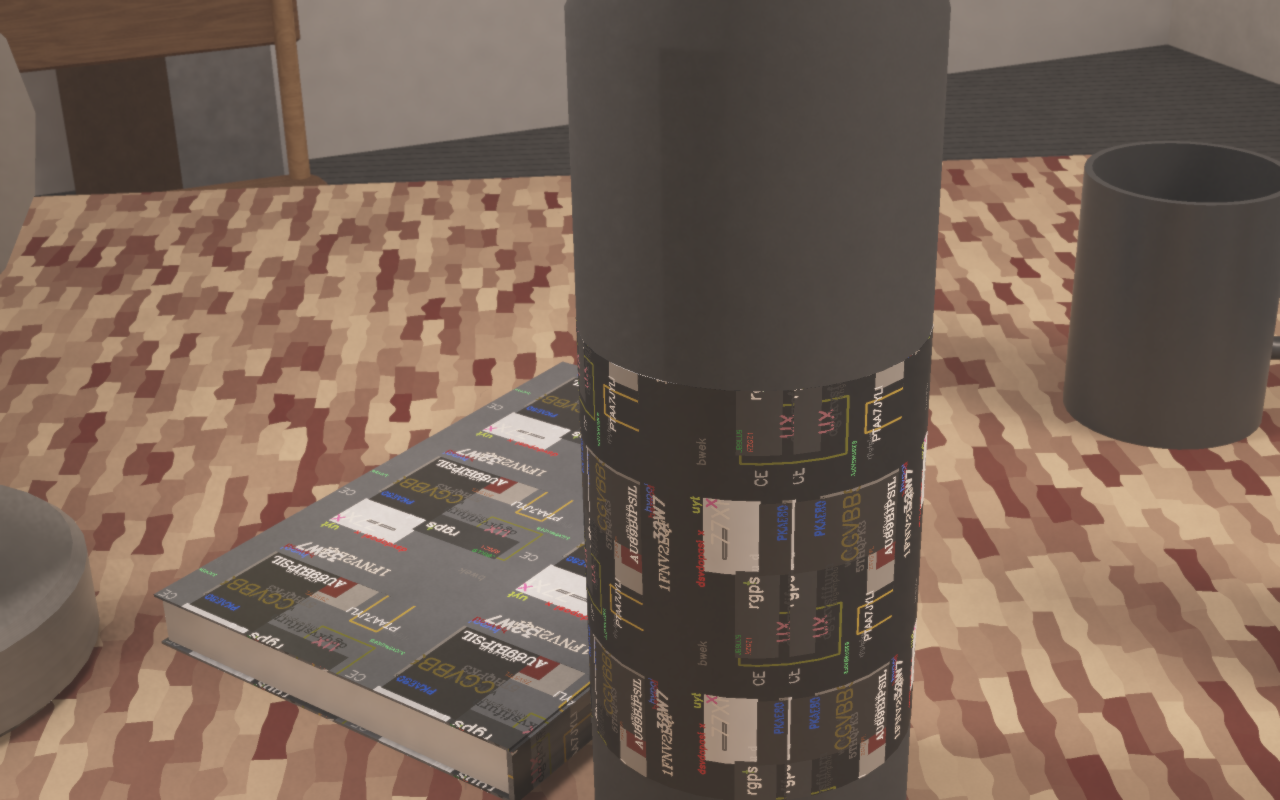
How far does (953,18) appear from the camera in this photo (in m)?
4.418

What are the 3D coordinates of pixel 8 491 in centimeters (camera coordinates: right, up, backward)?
(-22.1, -3.2, -61.4)

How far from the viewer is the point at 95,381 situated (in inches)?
30.73

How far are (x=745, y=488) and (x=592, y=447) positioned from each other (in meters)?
0.045

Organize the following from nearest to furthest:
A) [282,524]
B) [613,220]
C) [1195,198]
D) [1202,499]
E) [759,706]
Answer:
[613,220] < [759,706] < [282,524] < [1202,499] < [1195,198]

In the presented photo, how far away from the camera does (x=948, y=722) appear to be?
0.540 m

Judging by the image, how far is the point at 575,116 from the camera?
1.308ft

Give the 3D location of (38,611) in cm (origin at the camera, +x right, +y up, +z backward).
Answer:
(-18.7, -6.6, -54.6)

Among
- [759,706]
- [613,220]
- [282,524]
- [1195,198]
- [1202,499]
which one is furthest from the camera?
[1195,198]

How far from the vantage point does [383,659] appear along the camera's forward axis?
543mm

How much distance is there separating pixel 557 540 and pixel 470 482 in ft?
0.181

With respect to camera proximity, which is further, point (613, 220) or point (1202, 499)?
point (1202, 499)

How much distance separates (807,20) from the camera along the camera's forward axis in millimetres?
363

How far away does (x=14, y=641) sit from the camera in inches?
21.04

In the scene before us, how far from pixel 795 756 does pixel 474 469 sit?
0.246 meters

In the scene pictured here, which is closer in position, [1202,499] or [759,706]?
[759,706]

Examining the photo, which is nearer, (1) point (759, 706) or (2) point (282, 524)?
(1) point (759, 706)

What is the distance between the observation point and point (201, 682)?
568mm

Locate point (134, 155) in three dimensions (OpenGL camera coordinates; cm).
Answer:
(-100.5, 48.6, -349.0)

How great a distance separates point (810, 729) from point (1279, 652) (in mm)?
212

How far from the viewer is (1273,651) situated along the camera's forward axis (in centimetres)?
57.1

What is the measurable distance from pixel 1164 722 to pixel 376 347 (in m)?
0.410

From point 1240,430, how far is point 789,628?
1.150ft
